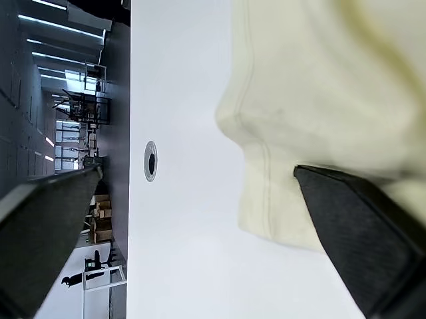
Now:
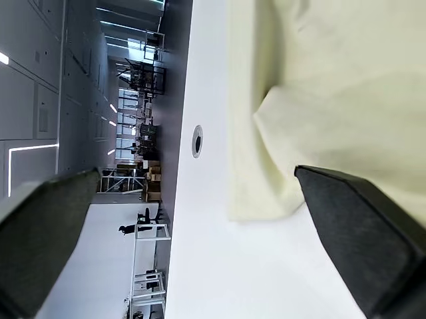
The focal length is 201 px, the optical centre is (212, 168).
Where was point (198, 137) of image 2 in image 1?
[151, 155]
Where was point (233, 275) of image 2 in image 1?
out of view
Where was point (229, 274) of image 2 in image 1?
out of view
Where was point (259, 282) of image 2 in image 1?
out of view
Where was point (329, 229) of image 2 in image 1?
on the gripper
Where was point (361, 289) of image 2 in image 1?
on the gripper
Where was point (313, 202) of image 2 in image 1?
on the gripper
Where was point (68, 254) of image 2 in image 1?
on the gripper
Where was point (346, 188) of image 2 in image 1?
on the gripper
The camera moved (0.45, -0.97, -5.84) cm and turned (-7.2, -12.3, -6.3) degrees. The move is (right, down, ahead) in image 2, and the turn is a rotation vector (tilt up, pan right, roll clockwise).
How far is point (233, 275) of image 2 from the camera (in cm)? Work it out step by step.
Match in image 1: out of view, so can't triangulate
Estimated depth ≈ 24.3 cm
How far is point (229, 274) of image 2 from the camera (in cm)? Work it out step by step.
Match in image 1: out of view, so can't triangulate
Estimated depth ≈ 25.6 cm
